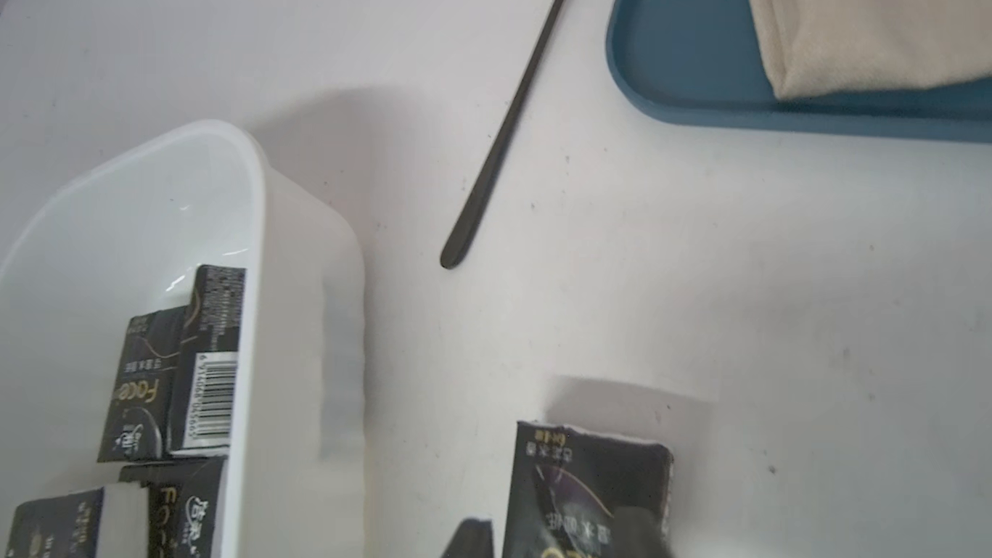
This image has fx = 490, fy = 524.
Looking at this frame, should the TCP go left to align with the blue tray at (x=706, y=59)? Write 1 for yes and 0 for no. 0
Give the vertical distance between the gripper's pointing direction and the blue tray in the hand-mounted camera view. I need it in meters. Leave out the unit. Positive means down. -0.066
how far forward along the approach axis is the blue tray relative to the finger tips
I need it in meters. Leave out the unit. 0.124
